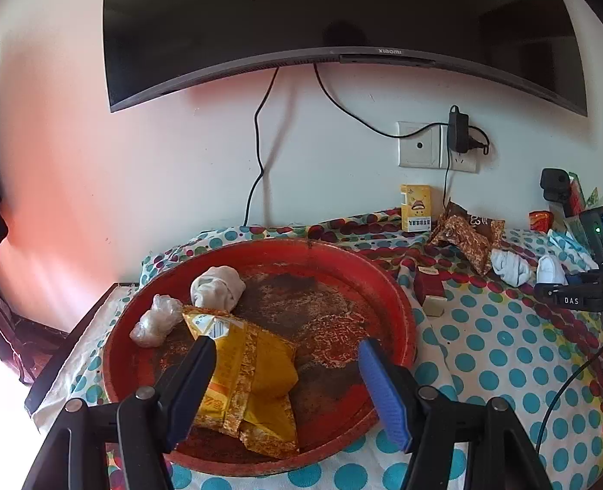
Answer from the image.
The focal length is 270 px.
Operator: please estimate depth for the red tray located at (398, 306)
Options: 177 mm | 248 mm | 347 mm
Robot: 248 mm
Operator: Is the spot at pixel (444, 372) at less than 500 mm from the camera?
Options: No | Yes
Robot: Yes
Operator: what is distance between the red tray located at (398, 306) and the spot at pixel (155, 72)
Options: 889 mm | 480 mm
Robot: 480 mm
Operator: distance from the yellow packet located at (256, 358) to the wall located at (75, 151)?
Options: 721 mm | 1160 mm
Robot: 721 mm
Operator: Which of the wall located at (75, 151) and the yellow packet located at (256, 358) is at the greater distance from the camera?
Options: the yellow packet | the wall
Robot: the wall
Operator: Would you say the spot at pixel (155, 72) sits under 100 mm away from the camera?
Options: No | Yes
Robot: No
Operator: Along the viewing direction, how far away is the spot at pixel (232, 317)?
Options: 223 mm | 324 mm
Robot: 223 mm
